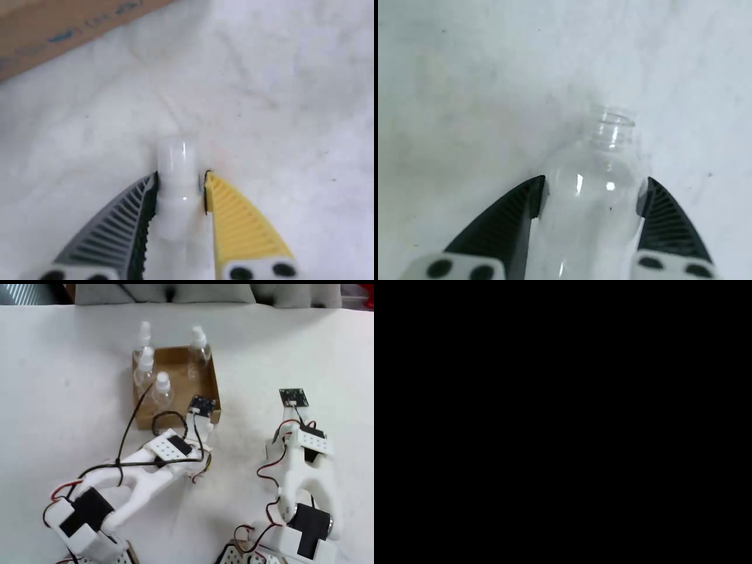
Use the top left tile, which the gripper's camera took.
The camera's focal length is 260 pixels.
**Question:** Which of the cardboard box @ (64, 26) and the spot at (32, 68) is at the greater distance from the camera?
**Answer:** The spot at (32, 68) is further away.

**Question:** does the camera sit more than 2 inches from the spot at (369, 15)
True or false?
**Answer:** true

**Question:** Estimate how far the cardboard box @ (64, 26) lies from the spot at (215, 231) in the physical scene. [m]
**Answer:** Just about 0.085 meters.

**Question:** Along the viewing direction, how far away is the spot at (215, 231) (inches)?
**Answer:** I'd estimate 3.5 inches.

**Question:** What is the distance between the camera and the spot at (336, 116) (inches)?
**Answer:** 5.2 inches from the camera.

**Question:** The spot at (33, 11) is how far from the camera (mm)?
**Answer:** 69 millimeters.

